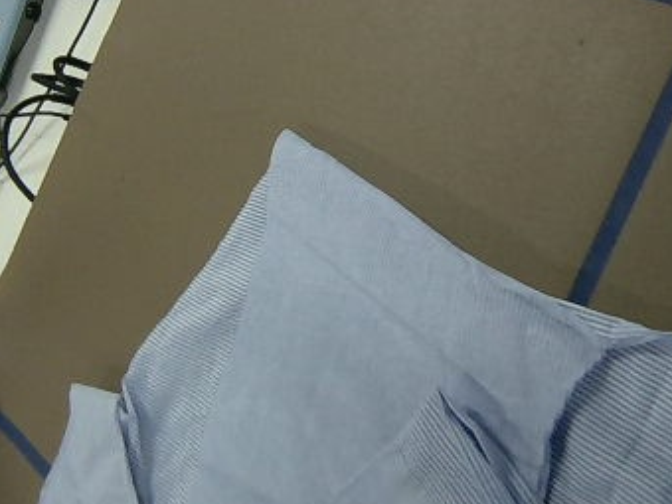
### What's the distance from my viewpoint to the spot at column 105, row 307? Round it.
23 inches

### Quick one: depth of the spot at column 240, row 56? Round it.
22 inches

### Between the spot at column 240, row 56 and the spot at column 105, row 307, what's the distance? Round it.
7 inches

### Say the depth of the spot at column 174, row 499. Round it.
21 inches

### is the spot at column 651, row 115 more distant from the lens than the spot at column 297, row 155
No

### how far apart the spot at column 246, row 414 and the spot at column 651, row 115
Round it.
10 inches

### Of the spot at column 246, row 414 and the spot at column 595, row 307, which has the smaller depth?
The spot at column 595, row 307

